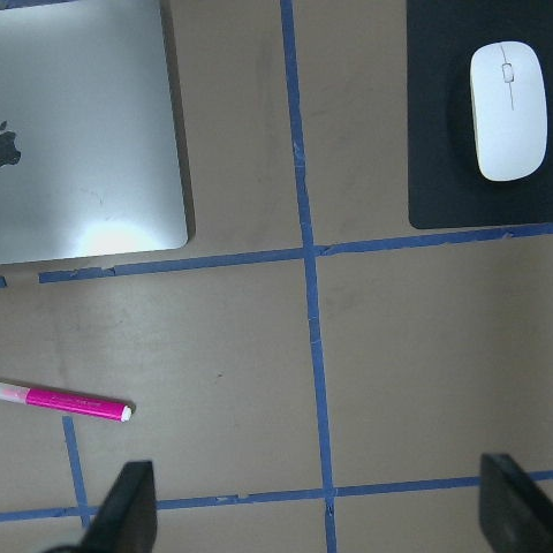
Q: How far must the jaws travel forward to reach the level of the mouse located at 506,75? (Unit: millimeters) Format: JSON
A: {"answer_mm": 293}
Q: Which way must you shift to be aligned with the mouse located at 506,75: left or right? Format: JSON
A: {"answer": "right"}
